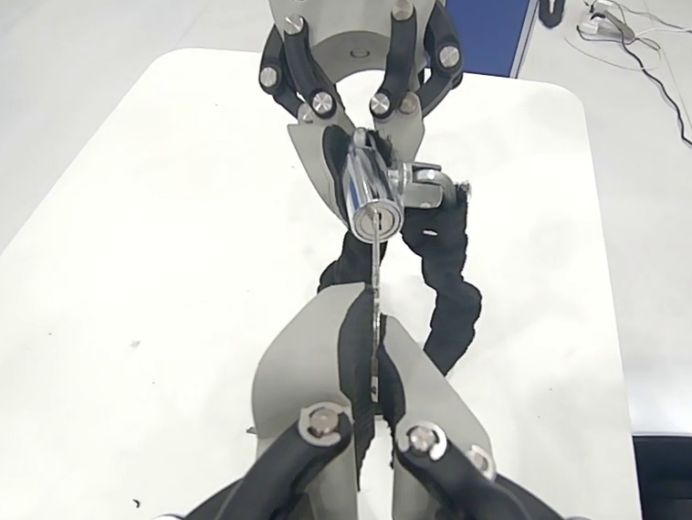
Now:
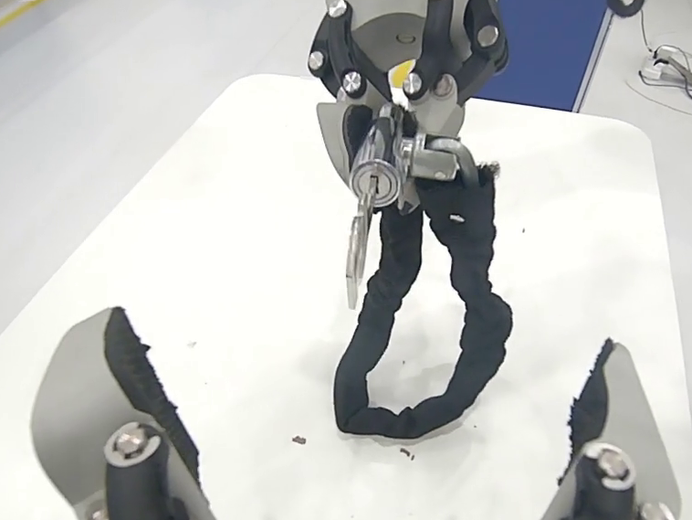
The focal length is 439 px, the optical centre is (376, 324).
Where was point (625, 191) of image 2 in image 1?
[561, 156]
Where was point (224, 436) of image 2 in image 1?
[185, 433]
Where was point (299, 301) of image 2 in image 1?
[244, 289]
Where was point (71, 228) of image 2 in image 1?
[0, 221]
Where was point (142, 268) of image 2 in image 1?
[76, 266]
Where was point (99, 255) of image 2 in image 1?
[28, 256]
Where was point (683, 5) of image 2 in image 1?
out of view
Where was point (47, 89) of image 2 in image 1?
out of view
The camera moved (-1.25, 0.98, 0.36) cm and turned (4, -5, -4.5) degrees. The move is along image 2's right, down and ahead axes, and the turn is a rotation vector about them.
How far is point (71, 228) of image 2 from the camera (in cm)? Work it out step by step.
Match in image 1: (0, 221)
Lens distortion: too large to triangulate
Depth by eye ≈ 138.8 cm
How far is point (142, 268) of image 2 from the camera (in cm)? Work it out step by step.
Match in image 1: (76, 266)
Lens distortion: too large to triangulate
Depth by eye ≈ 43.9 cm
